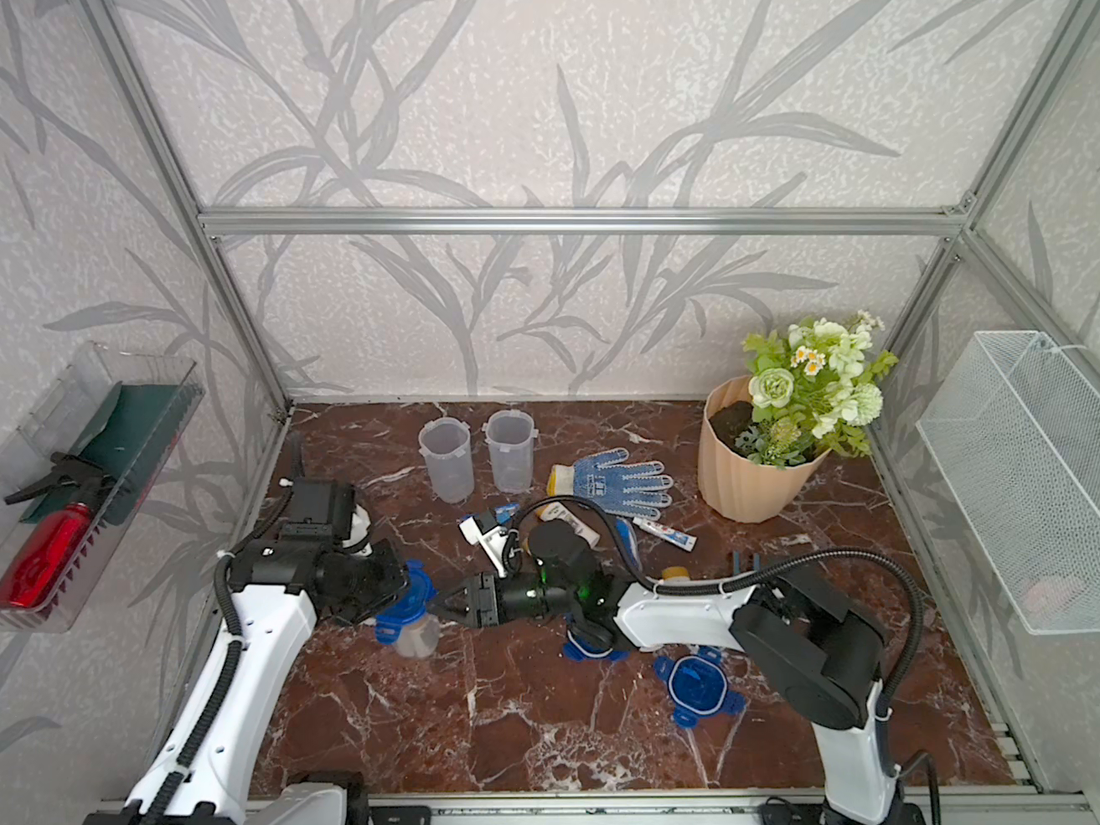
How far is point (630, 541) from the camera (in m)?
1.013
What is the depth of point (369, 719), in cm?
84.8
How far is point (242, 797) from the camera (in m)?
0.436
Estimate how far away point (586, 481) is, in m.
1.100
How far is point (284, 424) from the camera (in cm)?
123.7
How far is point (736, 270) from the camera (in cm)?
106.2
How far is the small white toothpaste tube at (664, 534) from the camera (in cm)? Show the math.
Opposite edges: (632, 521), (697, 546)
Actual size ≈ 11.4 cm
Size in the image = √((697 − 632)² + (546 − 521)²) = 70 px
Focal length ≈ 620 px
Distance = focal length × actual size / size in the image = 620 × 11.4 / 70 = 101.0 cm
